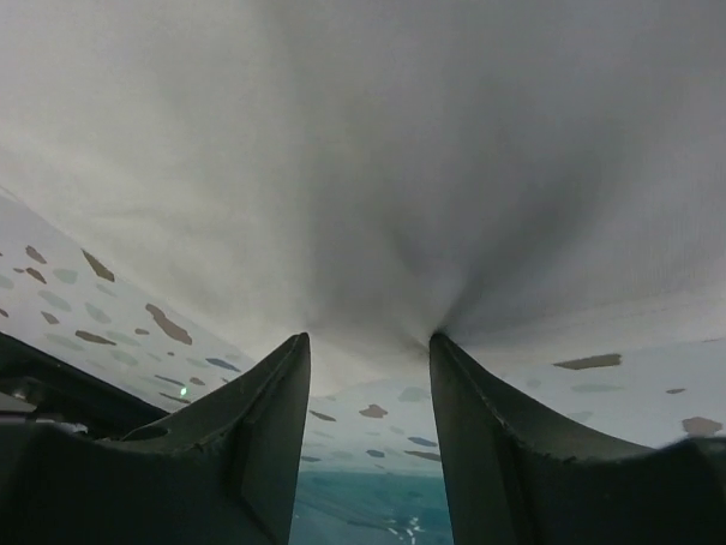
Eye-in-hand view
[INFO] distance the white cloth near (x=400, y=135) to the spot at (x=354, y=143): 9mm
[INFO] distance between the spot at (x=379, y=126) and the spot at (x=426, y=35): 18mm
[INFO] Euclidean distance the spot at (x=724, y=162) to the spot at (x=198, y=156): 98mm
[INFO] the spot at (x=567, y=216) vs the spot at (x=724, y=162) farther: The spot at (x=567, y=216)
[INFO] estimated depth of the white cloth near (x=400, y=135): 86mm
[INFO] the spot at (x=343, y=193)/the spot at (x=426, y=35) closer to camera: The spot at (x=426, y=35)
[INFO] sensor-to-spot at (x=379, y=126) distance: 85mm
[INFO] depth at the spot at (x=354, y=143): 90mm
